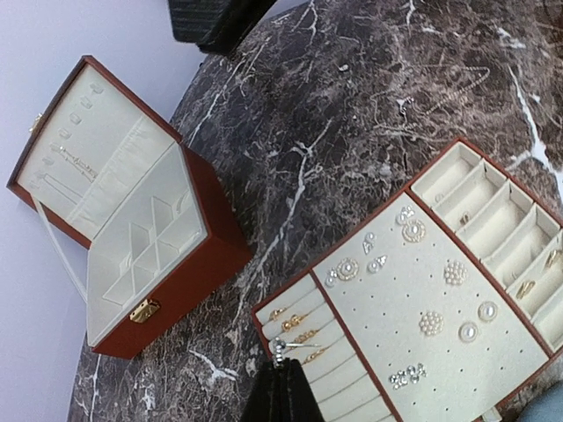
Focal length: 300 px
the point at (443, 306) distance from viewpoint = 15 centimeters
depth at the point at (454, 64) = 24 centimeters
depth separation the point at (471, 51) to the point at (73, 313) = 21 centimeters
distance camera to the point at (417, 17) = 30 centimeters
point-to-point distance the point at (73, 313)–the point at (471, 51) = 70 centimeters
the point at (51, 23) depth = 39 centimeters
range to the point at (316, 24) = 43 centimeters
